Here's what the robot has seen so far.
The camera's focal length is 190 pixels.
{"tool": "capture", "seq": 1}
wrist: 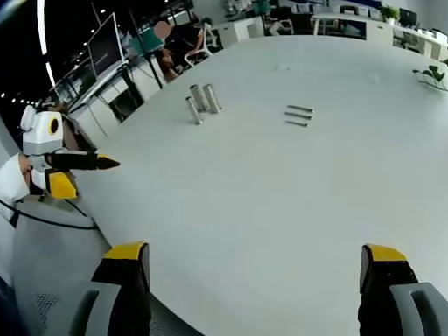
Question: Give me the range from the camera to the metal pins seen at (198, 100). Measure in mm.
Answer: 399mm

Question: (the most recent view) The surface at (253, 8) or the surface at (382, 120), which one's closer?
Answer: the surface at (382, 120)

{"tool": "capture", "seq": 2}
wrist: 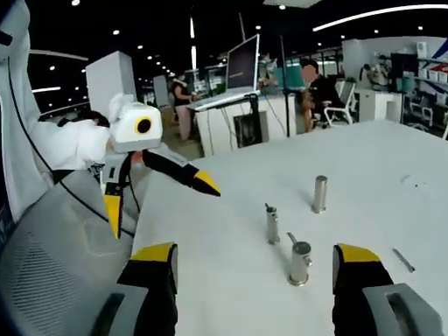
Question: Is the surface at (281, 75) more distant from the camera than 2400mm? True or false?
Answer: false

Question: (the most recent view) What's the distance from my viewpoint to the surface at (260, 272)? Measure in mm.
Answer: 211mm

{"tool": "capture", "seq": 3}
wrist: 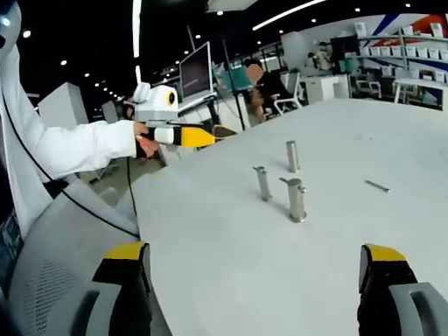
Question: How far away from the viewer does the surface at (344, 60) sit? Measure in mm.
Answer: 3014mm

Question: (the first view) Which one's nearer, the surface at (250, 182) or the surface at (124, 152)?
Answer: the surface at (250, 182)

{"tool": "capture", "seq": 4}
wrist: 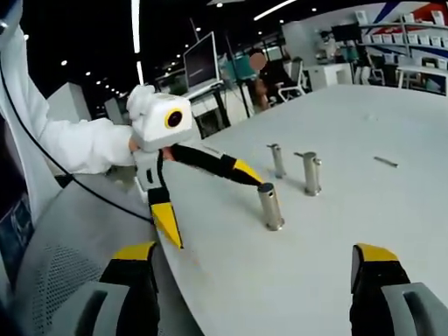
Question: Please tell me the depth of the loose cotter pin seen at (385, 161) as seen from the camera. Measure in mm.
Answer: 239mm

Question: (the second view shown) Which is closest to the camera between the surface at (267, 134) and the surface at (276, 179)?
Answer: the surface at (276, 179)

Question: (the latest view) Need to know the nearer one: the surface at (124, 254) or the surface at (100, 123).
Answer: the surface at (124, 254)

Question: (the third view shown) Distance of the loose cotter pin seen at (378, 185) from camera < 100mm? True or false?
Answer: false

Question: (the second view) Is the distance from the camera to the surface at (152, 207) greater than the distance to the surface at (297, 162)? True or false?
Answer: false

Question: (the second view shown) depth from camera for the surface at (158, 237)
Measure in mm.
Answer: 307mm

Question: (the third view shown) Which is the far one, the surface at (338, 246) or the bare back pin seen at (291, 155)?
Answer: the bare back pin seen at (291, 155)

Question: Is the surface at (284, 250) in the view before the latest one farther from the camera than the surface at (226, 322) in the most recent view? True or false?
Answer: true

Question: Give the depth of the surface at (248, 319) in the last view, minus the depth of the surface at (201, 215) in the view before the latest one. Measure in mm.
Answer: -198mm

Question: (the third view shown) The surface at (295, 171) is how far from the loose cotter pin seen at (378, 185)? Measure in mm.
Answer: 174mm

